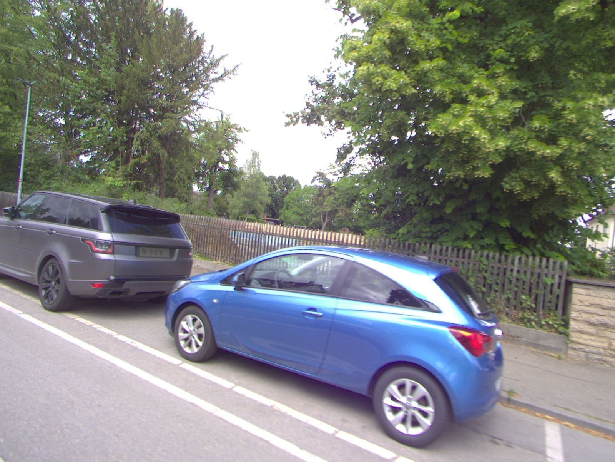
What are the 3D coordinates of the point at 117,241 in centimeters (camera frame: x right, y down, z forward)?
(-267, 14, 544)

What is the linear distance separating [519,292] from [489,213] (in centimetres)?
155

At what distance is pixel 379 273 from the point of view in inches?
130

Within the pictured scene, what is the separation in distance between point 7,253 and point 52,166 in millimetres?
13110

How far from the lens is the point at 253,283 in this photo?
4.08 meters

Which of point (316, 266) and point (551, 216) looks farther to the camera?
point (551, 216)

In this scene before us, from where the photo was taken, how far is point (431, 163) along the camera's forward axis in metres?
7.01

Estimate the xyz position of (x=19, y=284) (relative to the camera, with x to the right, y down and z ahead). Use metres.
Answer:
(-5.27, 0.95, 7.14)

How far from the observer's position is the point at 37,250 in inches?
234

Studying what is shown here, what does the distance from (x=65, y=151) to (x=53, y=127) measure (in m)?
2.28

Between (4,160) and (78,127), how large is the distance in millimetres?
5128

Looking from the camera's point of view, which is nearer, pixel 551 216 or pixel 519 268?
pixel 519 268

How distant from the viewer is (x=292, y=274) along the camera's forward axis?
5369mm

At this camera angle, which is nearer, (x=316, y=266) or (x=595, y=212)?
(x=316, y=266)

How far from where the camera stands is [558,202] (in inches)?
245

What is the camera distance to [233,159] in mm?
55931

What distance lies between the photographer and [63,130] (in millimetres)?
19457

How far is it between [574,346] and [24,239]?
29.0 ft

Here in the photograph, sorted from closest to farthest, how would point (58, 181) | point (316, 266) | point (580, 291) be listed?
point (316, 266), point (580, 291), point (58, 181)

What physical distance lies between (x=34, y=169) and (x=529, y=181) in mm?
20444

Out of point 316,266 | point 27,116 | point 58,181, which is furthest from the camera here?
point 27,116

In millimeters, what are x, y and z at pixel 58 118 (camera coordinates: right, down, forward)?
(-11604, -5052, 18314)

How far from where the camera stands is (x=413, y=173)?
7069 millimetres
